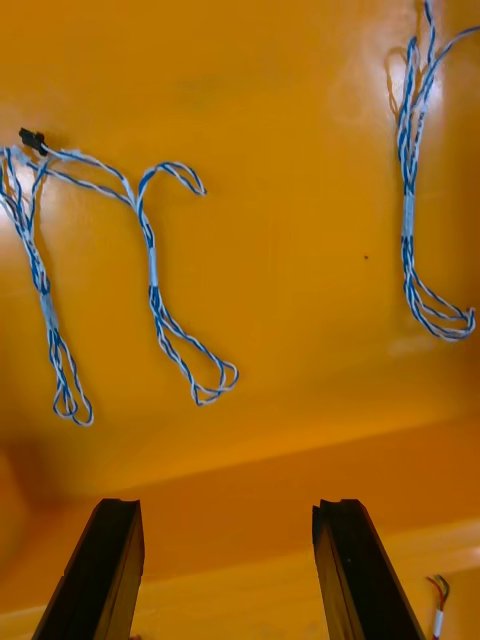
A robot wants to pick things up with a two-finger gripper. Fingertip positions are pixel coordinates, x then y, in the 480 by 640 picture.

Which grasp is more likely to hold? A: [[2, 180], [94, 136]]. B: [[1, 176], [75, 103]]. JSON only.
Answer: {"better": "B", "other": "slips"}

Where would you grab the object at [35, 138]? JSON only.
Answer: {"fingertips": [[12, 162], [63, 119]]}

